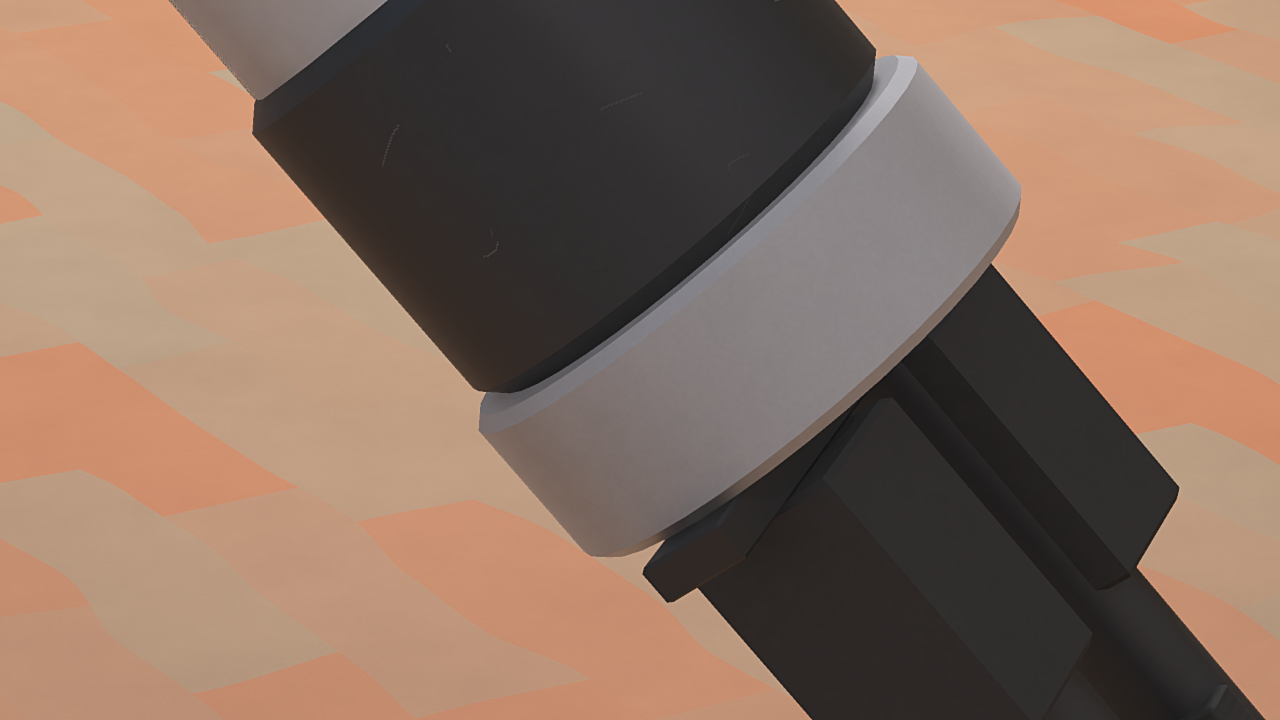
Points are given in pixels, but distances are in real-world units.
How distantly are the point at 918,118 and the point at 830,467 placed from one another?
0.154 feet

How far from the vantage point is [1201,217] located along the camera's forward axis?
4.594 ft

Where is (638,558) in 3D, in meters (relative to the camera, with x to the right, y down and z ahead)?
(0.000, 0.054, 1.117)

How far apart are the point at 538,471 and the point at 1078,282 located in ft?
2.653

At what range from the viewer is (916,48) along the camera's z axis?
1584 mm

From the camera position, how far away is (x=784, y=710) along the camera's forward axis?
102.9cm

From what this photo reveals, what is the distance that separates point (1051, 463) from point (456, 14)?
0.358ft

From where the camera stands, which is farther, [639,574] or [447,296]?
[639,574]

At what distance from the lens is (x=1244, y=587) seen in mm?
1107

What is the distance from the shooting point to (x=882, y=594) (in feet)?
1.755

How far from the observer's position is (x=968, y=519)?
54.5 centimetres

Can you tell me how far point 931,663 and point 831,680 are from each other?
1.6cm

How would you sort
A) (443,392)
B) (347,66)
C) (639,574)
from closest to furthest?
(347,66), (639,574), (443,392)

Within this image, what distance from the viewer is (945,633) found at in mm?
534

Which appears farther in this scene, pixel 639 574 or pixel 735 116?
pixel 639 574

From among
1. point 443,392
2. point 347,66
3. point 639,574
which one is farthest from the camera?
point 443,392

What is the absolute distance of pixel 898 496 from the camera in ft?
1.763

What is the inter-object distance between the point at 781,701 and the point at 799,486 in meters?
0.503

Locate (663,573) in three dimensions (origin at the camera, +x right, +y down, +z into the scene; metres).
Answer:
(0.003, 0.028, 0.530)

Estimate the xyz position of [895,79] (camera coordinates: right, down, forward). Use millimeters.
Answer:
(34, -37, 540)

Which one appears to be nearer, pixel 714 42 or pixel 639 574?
pixel 714 42

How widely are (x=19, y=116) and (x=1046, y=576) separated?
958 millimetres

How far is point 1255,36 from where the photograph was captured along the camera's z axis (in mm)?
1611
